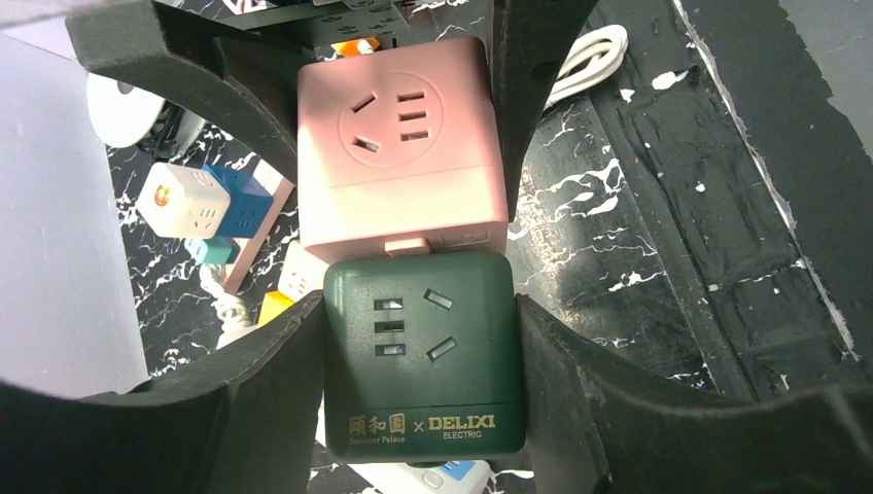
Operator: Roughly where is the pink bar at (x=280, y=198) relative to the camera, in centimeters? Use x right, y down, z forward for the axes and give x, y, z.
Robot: -17.5, -6.3, 52.5
